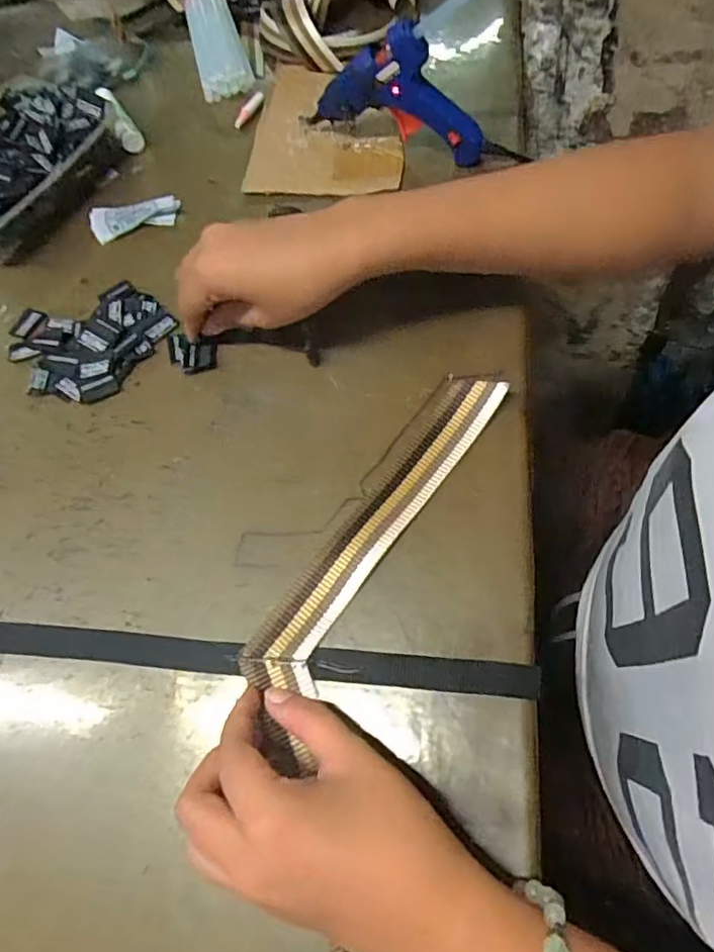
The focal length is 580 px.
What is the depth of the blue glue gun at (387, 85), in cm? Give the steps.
Edge pixels: (319, 97), (485, 147)
Physical size ≈ 13.3 cm
Size in pixels = sqrt((485 - 319)^2 + (147 - 97)^2) = 173 px
Distance = focal length * physical size / size in pixels = 580 * 13.3 / 173 = 44.6 cm
